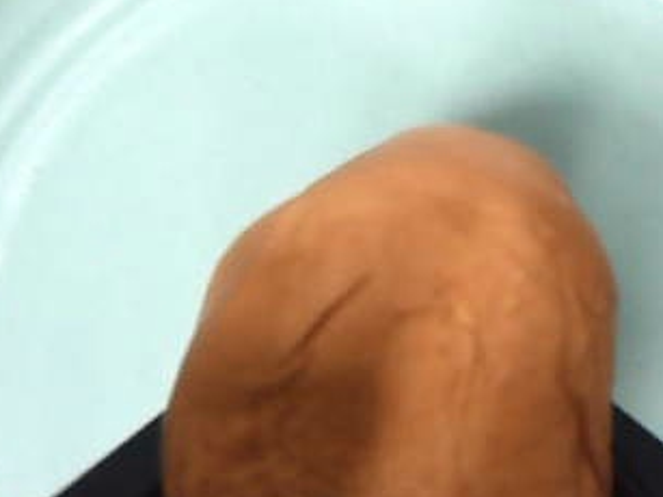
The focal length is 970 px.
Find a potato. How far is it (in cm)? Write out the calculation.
Location: (387, 428)
Opposite edges: (167, 421), (610, 421)
Size in pixels = 610 − 167 = 443 px
Real size ≈ 4.5 cm
Depth = focal length × real size ÷ size in pixels = 970 × 4.5 ÷ 443 = 9.9 cm
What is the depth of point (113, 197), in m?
0.164
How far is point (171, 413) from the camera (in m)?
0.099
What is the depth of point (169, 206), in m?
0.163
